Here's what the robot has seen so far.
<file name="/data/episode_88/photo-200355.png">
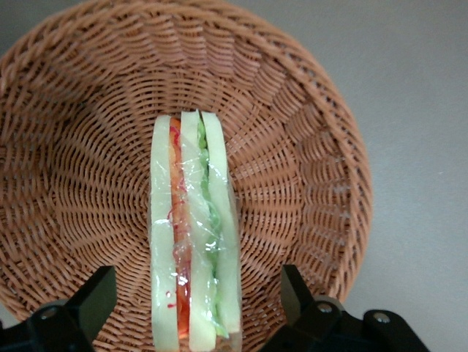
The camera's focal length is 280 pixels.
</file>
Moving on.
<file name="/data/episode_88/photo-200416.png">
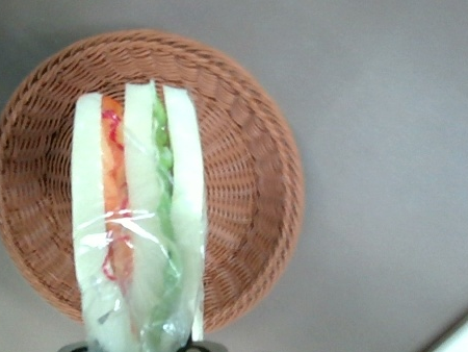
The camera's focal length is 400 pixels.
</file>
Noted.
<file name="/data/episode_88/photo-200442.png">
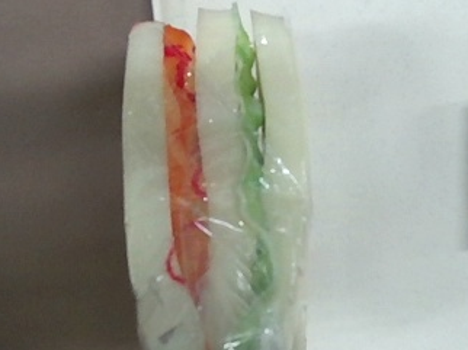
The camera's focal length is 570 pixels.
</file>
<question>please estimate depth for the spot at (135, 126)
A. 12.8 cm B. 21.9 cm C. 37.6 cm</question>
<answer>A</answer>
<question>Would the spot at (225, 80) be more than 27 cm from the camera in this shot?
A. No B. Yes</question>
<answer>A</answer>
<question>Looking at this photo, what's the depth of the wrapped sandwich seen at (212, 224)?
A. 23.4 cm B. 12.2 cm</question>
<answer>B</answer>
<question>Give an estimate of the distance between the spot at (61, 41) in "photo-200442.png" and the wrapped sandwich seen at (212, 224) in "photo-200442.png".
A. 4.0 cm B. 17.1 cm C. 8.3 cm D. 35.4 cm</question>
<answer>B</answer>
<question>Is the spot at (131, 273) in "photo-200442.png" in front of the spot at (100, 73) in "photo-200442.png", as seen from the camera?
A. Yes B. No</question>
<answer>A</answer>
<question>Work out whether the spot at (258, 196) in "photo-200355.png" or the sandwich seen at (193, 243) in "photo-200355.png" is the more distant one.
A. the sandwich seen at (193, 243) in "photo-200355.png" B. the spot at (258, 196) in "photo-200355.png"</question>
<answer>B</answer>
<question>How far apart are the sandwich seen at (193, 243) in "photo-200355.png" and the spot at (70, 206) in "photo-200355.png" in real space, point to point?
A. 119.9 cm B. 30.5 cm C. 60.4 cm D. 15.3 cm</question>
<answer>D</answer>
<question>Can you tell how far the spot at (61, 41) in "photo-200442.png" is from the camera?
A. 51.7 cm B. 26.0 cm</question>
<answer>B</answer>
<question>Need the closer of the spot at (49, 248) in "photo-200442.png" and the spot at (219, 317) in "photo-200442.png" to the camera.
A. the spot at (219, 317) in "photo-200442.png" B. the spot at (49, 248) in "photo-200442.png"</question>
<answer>A</answer>
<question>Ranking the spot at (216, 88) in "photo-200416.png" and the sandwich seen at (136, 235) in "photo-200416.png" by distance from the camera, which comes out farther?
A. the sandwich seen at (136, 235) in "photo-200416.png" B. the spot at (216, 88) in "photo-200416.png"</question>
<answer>B</answer>
